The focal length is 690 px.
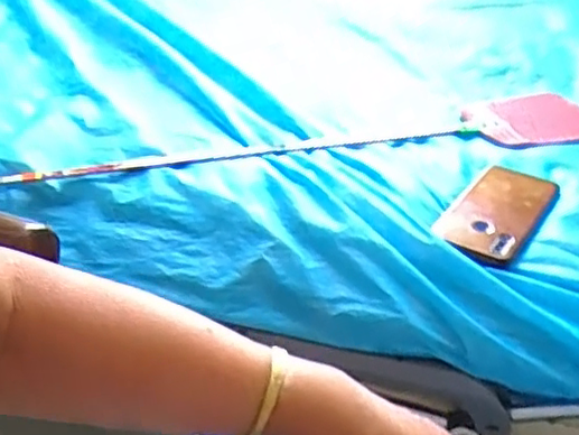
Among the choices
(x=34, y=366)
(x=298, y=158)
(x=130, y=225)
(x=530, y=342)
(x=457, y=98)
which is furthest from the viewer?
(x=457, y=98)

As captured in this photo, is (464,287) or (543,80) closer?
(464,287)

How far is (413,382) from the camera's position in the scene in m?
0.59

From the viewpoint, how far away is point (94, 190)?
2.344ft

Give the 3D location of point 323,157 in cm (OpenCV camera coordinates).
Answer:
(3.6, -6.5, 75.4)

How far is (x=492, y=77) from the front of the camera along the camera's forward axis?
93.1cm

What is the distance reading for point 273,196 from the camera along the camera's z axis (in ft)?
2.24

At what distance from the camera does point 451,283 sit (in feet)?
2.02

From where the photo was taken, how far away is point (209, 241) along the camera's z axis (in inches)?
26.23

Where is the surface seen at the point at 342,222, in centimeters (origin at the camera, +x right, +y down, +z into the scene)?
(4.9, 0.5, 64.1)

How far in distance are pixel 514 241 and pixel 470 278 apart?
0.190ft

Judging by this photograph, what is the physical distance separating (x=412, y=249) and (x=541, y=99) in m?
0.39

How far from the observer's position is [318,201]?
0.67 m

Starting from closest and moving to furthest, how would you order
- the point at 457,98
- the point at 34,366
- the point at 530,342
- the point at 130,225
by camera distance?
the point at 34,366
the point at 530,342
the point at 130,225
the point at 457,98

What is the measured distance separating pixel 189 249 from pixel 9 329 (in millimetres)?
353

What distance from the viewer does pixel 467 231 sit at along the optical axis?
650 millimetres

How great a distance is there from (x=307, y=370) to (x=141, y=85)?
24.06 inches

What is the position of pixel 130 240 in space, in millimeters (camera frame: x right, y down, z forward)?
(-156, 22, 673)

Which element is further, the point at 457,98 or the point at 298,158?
the point at 457,98

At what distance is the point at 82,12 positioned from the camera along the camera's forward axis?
1066mm

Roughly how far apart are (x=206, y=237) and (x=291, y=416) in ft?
1.08

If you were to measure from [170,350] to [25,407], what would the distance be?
0.08 metres

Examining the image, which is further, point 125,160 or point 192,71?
point 192,71
